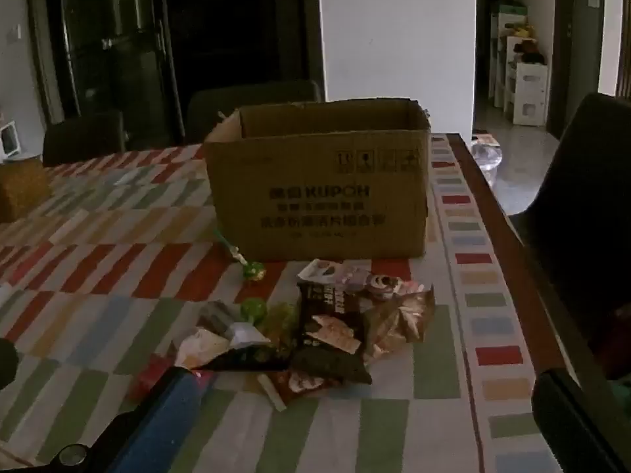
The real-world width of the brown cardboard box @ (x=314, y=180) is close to 226 mm.
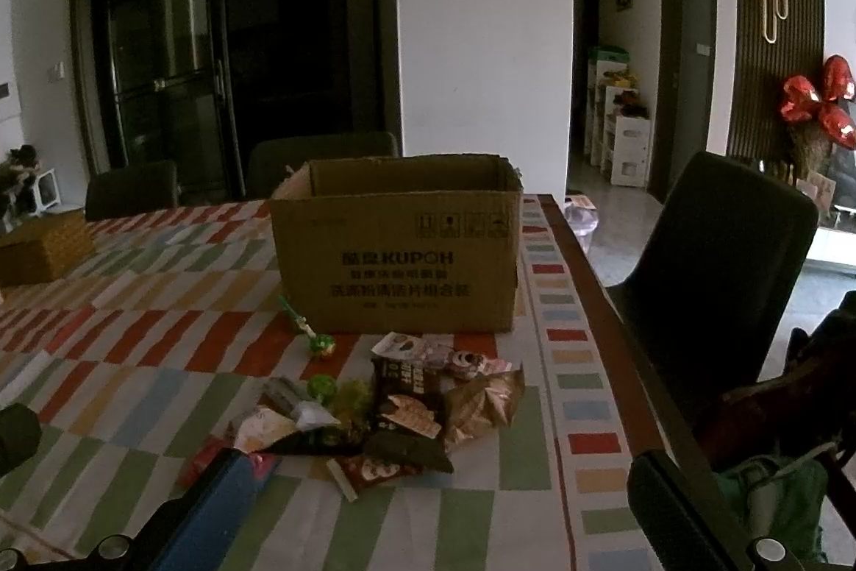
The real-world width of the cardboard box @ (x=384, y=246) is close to 224 mm.
